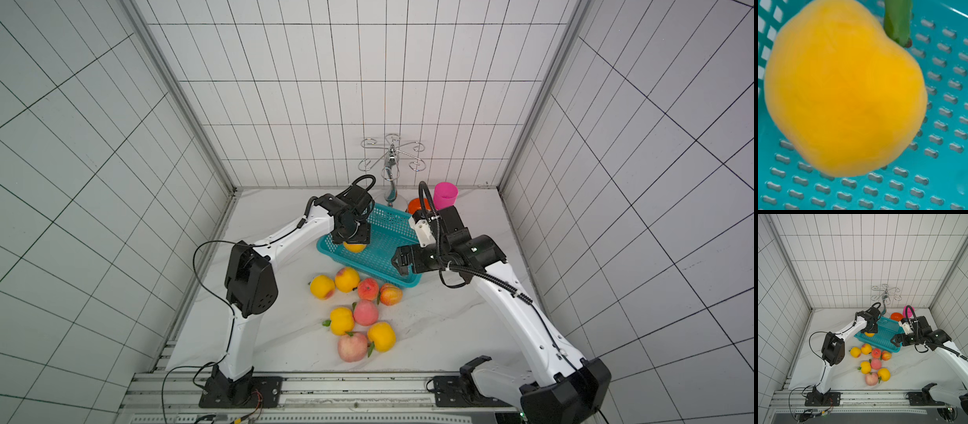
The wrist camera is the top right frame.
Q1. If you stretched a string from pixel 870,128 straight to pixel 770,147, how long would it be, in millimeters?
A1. Around 89mm, point to point.

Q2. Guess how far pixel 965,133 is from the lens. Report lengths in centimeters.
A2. Approximately 19.1cm.

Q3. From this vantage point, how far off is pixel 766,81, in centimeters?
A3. Estimated at 11.6cm.

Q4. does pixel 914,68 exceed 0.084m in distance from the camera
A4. Yes

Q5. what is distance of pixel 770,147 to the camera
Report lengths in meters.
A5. 0.178m, roughly.

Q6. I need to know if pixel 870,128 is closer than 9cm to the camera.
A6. No

